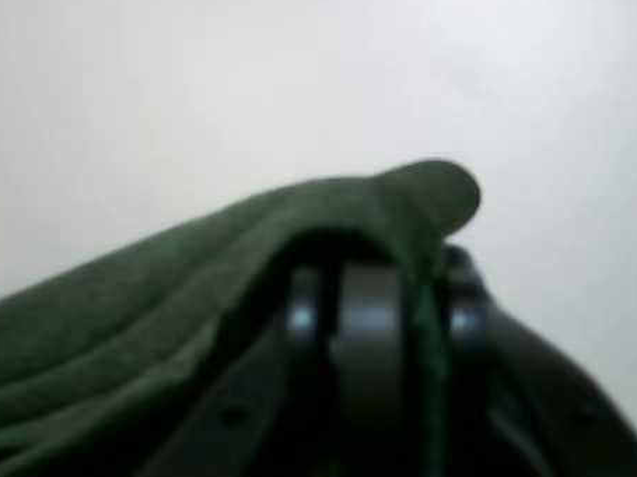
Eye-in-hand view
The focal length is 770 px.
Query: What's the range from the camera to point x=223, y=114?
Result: Its depth is about 0.20 m.
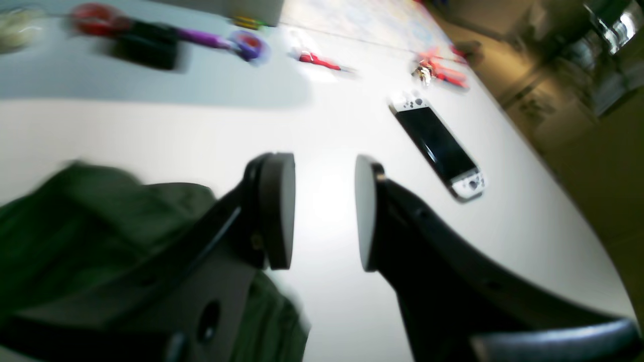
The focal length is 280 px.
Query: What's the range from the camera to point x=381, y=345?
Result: Its depth is about 0.29 m.
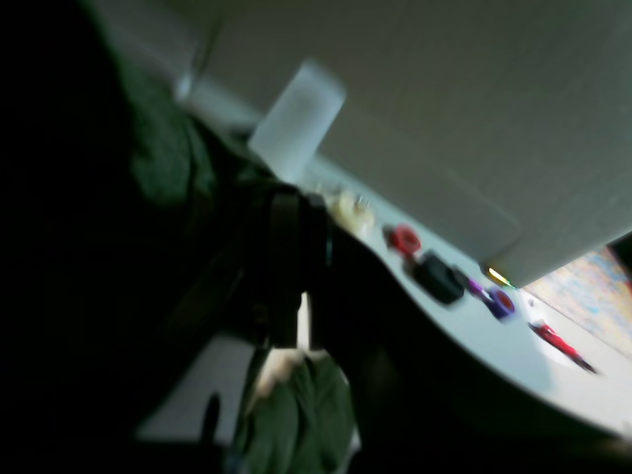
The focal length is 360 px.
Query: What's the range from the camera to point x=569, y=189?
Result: Its depth is about 0.53 m.
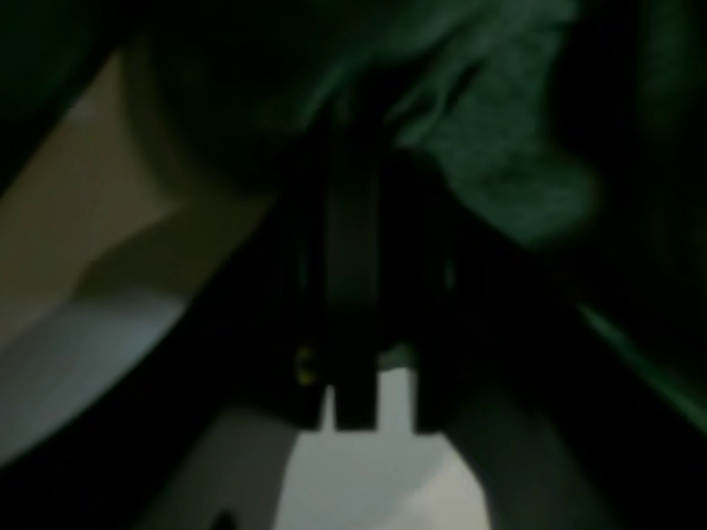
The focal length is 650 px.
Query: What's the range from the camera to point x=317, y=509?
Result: Its depth is about 0.16 m.
